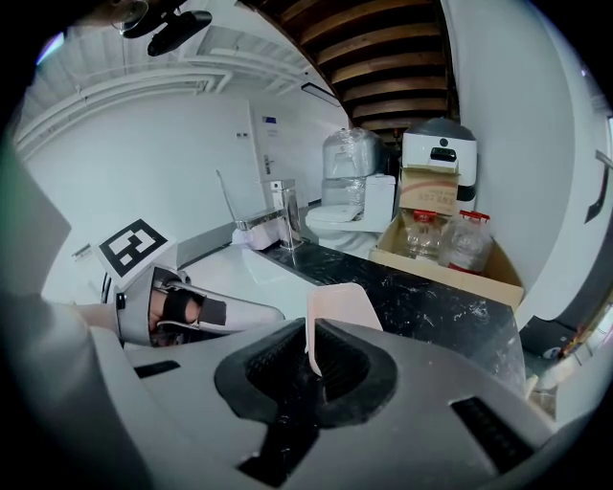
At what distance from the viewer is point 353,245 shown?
114.6 centimetres

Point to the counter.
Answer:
(461, 315)

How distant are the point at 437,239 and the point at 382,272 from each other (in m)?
0.603

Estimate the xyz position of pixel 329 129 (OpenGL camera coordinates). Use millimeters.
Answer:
(477, 2918, -2992)

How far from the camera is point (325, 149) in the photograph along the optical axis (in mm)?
1197

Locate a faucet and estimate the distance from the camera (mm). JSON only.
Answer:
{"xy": [283, 225], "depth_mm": 348}

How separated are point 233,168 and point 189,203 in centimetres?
82.2

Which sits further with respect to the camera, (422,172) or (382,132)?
(382,132)

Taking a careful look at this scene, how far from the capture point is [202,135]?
1.423m

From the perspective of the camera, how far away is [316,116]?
8.570 ft

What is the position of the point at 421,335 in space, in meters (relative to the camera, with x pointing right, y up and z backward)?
(0.144, -0.114, -0.141)

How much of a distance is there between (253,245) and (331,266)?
0.214m

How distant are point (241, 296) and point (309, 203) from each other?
324.0 cm

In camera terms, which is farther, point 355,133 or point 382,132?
point 382,132

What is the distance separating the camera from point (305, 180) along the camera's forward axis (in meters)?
2.976

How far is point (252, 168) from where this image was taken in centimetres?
211.1

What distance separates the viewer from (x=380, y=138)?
3.566ft

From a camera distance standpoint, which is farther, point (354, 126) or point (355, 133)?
point (354, 126)

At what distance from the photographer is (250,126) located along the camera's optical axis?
183.5 cm
